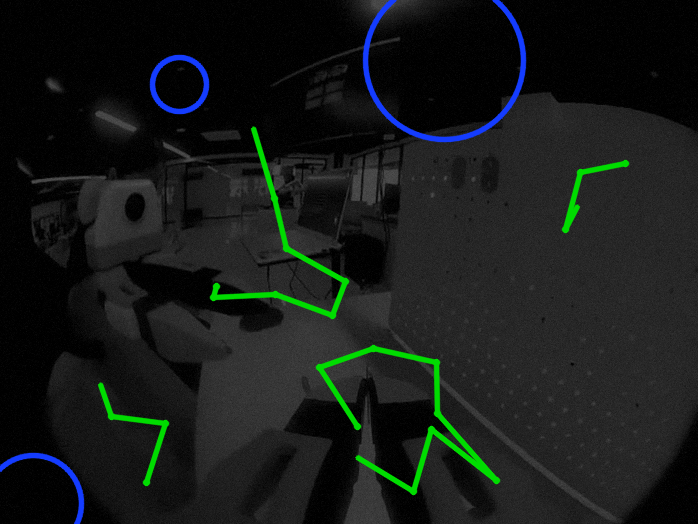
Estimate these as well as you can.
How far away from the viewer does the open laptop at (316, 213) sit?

It's 32 inches away.

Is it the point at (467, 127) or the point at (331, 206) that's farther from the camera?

I think the point at (467, 127).

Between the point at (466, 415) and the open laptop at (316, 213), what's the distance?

I get 29 inches.

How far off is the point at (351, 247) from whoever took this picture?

About 106 inches.

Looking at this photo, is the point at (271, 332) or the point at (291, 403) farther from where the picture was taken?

I'd go with the point at (271, 332).

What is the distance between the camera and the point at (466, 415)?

Around 10 inches.

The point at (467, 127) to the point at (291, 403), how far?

approx 170 inches

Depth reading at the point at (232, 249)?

142 inches or so.

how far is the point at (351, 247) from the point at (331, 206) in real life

About 77 inches, straight-line.

